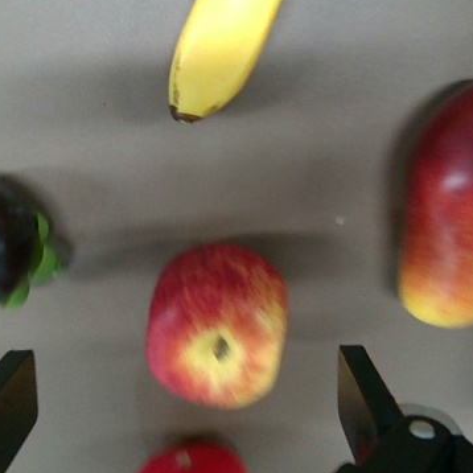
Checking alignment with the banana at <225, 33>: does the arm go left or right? right
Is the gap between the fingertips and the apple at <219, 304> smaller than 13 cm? yes
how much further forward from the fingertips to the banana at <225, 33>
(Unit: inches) 2.0 in
